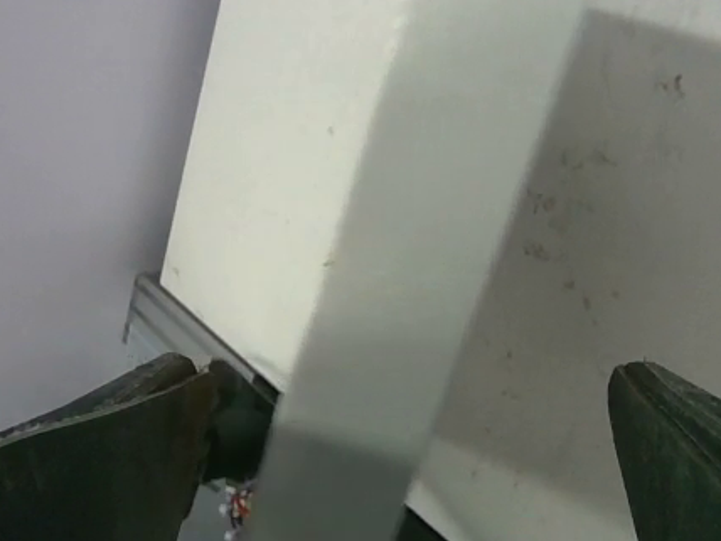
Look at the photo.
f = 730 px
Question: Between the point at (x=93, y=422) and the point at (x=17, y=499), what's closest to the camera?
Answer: the point at (x=17, y=499)

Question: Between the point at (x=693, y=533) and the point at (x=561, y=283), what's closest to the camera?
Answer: the point at (x=693, y=533)

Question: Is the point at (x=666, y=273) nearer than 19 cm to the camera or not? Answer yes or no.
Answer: no

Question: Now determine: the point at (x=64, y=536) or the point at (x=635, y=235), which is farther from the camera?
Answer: the point at (x=635, y=235)

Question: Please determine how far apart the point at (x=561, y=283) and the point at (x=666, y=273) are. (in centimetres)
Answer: ~7.2 cm

